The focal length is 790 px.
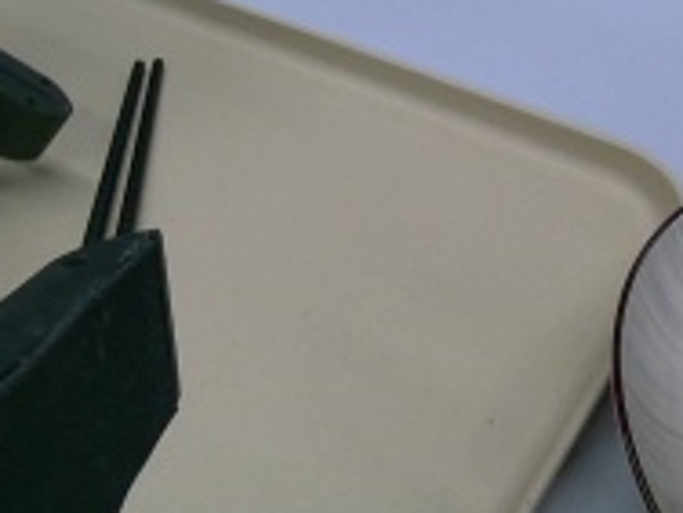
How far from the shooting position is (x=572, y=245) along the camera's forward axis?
229 mm

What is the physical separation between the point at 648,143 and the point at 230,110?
0.151 m

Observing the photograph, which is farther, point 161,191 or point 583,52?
point 583,52

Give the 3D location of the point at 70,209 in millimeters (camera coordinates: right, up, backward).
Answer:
(-83, 15, -259)

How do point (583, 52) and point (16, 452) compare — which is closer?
point (16, 452)

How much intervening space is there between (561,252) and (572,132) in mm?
50

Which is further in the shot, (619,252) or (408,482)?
(619,252)

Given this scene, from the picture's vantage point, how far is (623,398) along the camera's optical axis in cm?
15.7

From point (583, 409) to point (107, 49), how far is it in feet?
0.808

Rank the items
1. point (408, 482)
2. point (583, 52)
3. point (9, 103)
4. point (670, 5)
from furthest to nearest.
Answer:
point (670, 5) > point (583, 52) > point (9, 103) > point (408, 482)

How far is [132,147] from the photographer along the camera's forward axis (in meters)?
0.279

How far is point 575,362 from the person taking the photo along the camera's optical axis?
19.8 cm

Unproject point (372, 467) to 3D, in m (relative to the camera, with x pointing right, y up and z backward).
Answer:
(0.008, -0.048, -0.183)

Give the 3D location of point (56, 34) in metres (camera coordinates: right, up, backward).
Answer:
(-0.117, 0.093, -0.343)

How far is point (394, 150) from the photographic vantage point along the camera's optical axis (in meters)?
0.269

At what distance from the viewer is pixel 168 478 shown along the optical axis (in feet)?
0.612

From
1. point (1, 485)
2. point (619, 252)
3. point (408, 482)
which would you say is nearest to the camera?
point (1, 485)

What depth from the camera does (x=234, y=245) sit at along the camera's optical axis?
0.792 feet

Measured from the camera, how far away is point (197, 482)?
18.5 cm

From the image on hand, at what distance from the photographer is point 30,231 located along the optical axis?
253mm

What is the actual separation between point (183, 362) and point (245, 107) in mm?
117

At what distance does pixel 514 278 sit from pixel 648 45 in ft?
0.505

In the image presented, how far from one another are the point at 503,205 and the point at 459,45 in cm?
10.6
